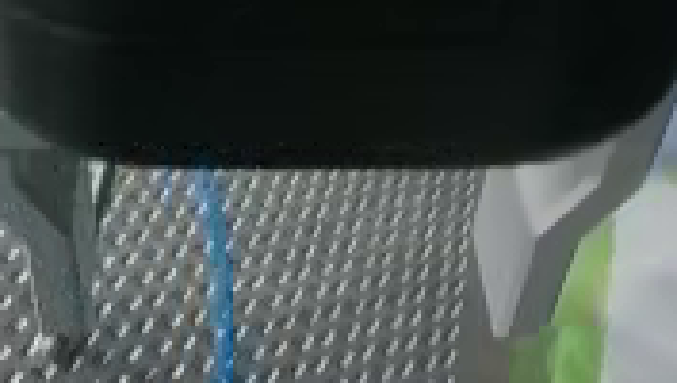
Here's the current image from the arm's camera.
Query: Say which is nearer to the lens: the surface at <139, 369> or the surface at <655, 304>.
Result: The surface at <139, 369>
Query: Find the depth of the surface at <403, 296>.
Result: Roughly 59.2 cm
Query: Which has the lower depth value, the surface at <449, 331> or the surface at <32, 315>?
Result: The surface at <32, 315>
